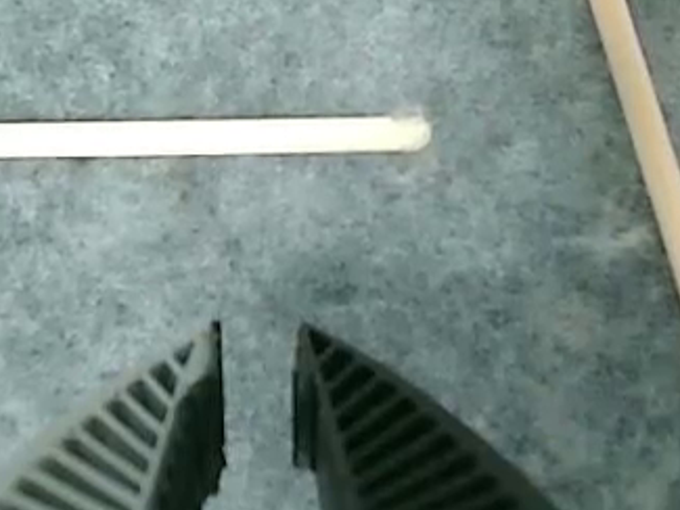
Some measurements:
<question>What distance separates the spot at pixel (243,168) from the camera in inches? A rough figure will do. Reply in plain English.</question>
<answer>Somewhere near 7 inches.</answer>
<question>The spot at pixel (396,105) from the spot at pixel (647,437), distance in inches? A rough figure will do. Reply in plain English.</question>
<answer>The distance is about 3 inches.</answer>
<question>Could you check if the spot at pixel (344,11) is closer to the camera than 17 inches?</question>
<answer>yes</answer>
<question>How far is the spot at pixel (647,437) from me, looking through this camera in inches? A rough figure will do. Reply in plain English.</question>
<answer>Depth: 7 inches.</answer>
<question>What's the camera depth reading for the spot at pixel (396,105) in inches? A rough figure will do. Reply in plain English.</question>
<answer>That's 7 inches.</answer>
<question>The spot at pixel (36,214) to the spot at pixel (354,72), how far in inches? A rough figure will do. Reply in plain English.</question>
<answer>I get 3 inches.</answer>
